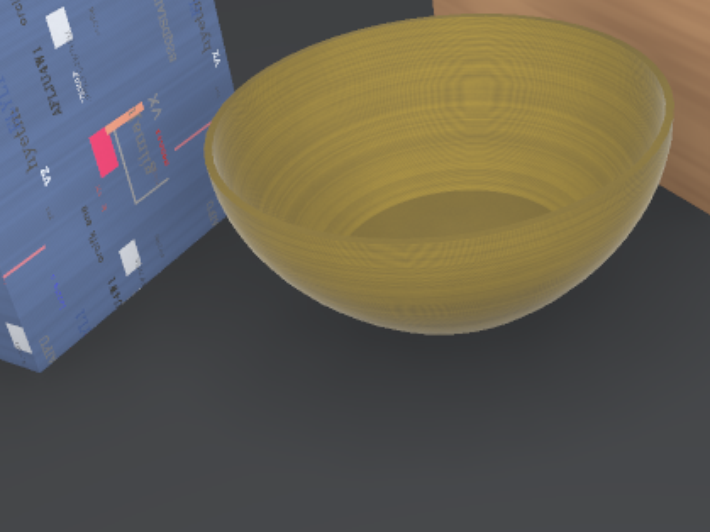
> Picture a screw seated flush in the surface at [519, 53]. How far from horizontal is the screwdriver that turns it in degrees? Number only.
13
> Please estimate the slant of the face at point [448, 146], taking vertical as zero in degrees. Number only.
41
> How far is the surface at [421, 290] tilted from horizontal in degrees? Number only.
71
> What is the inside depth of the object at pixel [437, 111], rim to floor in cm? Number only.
4
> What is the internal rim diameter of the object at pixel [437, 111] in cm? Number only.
12
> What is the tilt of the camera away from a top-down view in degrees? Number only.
56
